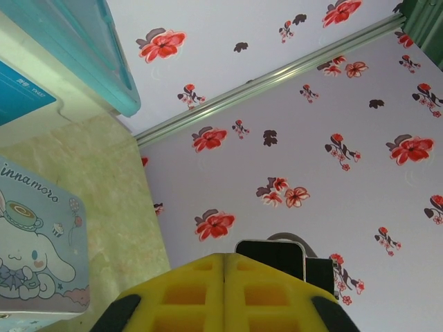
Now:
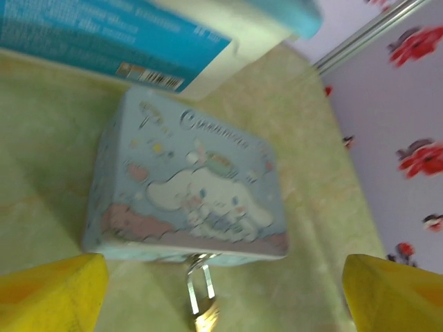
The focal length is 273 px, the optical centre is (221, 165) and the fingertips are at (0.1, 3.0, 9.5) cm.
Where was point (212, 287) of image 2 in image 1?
out of view
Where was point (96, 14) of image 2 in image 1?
out of view
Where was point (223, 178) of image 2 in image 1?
[24, 230]
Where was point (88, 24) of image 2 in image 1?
out of view
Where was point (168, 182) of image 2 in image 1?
out of view
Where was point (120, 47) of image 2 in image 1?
out of view
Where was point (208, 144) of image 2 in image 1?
[10, 193]
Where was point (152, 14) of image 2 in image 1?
out of view
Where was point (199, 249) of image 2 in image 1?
out of view
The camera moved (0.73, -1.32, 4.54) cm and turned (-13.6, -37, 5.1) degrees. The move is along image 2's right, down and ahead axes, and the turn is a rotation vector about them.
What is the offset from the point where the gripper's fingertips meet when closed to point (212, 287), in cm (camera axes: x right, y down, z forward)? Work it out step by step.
Match in image 1: out of view, so can't triangulate
Estimated depth ~ 24.9 cm
Right of the camera = (x - centre x) * depth / focal length = (212 - 221) * 24.9 / 273 = -0.8 cm
Down from the camera = (y - centre y) * depth / focal length = (287 - 165) * 24.9 / 273 = 11.1 cm
Offset = (right, down, depth) - fingertips = (-0.8, 11.1, 24.9) - (0.1, 3.0, 9.5) = (-0.9, 8.1, 15.4) cm
Between the fingers? no
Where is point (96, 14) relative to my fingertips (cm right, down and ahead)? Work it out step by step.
Match in image 1: out of view, so can't triangulate
Estimated depth ~ 21.0 cm
Right of the camera ~ -9.7 cm
Down from the camera ~ -11.8 cm
Offset = (right, down, depth) - fingertips = (-9.7, -11.8, 21.0) - (0.1, 3.0, 9.5) = (-9.8, -14.8, 11.5) cm
Between the fingers? no
